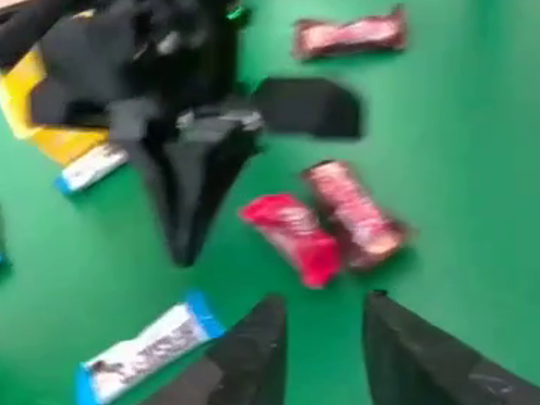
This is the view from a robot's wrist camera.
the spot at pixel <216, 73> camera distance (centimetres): 24.9
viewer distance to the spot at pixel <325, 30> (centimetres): 43.7
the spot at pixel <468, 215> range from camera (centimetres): 30.1
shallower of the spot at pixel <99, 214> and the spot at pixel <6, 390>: spot at pixel <6, 390>
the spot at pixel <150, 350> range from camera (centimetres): 29.2
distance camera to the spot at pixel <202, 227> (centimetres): 27.2
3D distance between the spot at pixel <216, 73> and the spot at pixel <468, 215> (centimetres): 17.6
